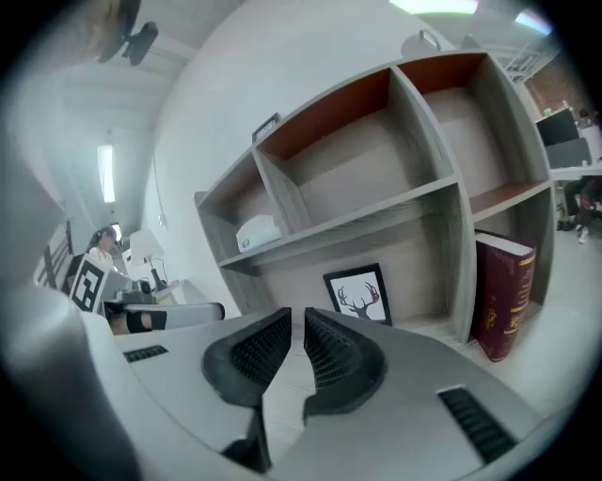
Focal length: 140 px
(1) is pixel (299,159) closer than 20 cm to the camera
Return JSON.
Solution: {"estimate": false}
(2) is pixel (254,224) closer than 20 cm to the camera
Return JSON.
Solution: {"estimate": false}
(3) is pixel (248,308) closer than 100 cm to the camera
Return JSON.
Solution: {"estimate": true}
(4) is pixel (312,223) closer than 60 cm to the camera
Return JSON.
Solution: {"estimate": true}
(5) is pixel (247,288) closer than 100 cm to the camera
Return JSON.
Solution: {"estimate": true}
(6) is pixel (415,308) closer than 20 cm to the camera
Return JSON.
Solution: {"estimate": false}
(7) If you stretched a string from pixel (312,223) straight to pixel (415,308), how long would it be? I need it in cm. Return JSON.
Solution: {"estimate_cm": 38.6}
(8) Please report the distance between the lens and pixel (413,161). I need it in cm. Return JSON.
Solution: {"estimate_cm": 24.5}
